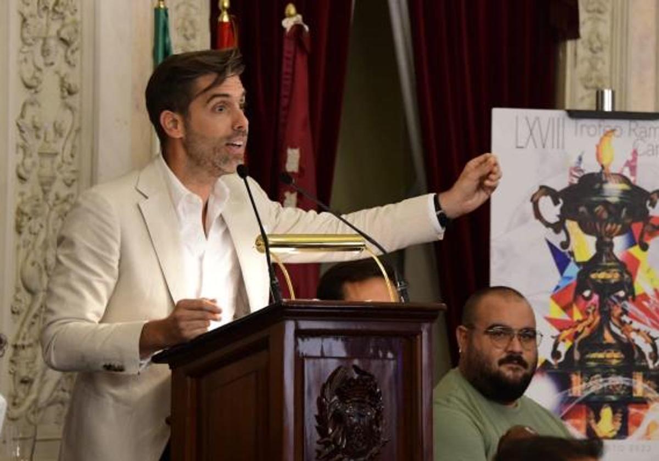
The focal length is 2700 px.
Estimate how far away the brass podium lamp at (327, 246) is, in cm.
670.6
